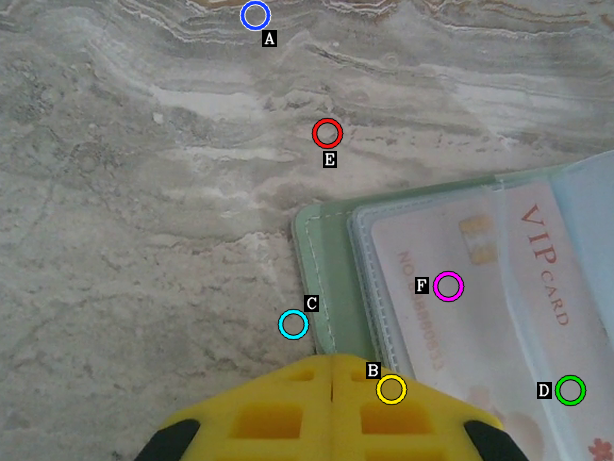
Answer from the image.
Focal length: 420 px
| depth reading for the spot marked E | 11 centimeters |
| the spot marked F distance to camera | 10 centimeters |
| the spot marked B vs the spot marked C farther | the spot marked C |
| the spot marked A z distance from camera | 11 centimeters |
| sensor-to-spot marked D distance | 10 centimeters |
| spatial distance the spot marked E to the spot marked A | 4 centimeters |
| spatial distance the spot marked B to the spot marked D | 6 centimeters |
